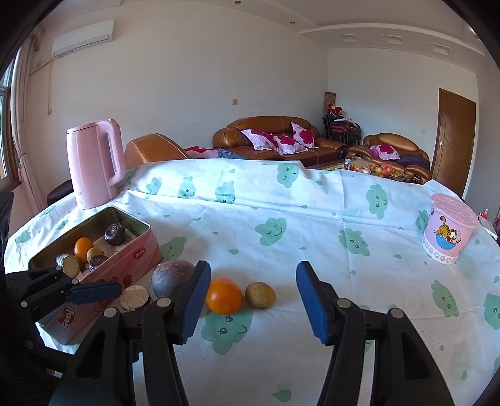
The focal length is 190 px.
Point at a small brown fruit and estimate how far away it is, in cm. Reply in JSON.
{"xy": [259, 295], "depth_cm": 16.4}
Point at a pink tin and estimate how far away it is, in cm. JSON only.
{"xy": [131, 249], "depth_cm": 18.3}
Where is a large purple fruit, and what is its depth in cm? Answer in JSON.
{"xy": [170, 276], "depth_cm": 15.4}
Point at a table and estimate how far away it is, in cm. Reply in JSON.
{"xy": [281, 199], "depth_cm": 33.7}
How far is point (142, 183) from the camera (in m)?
0.420
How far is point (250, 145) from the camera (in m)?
2.296
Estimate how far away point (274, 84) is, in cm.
267.4
